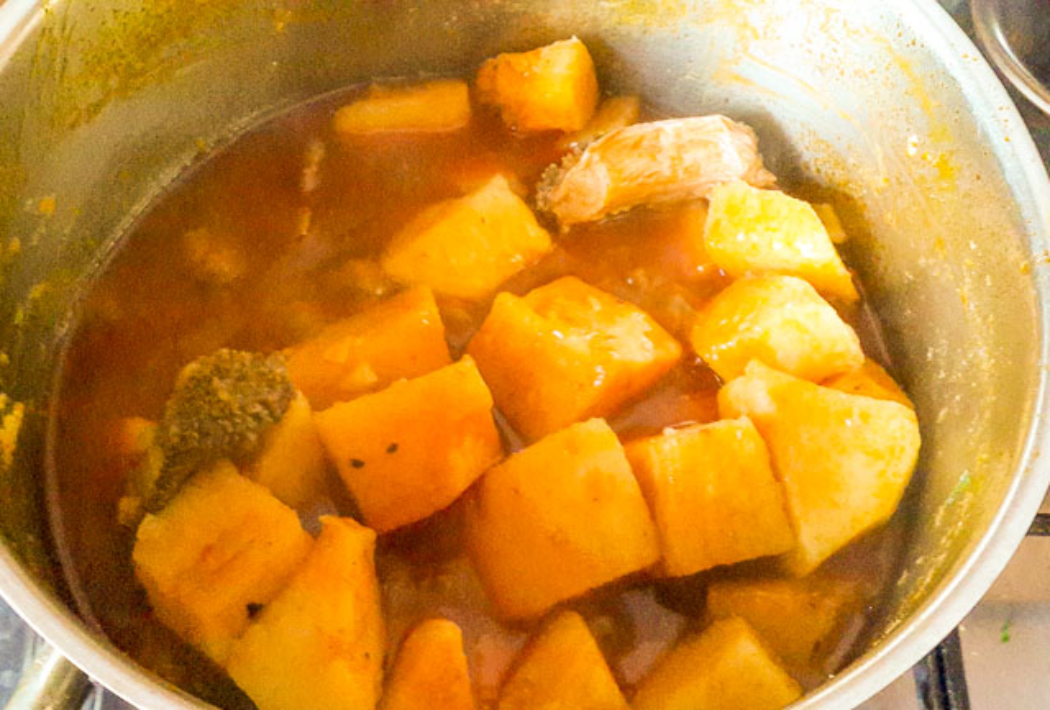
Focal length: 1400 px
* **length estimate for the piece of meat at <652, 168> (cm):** 6.1
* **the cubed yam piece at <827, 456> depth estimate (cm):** 32.0
